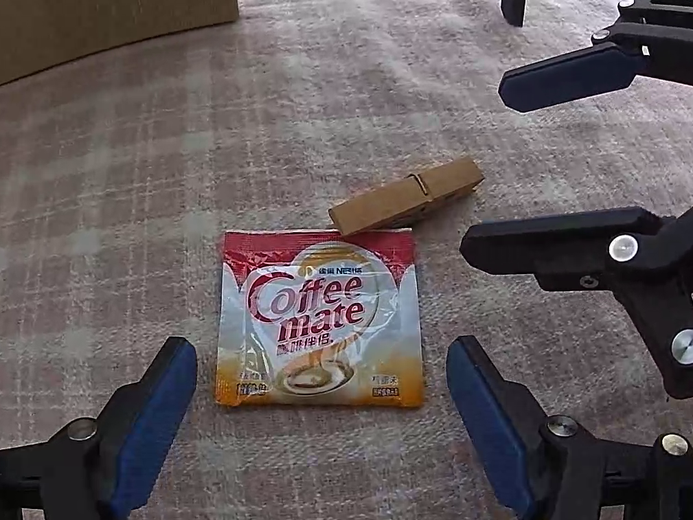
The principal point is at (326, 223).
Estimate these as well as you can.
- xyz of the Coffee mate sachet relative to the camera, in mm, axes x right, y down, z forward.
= 0, 28, 128
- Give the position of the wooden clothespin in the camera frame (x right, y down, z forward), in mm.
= 28, -11, 140
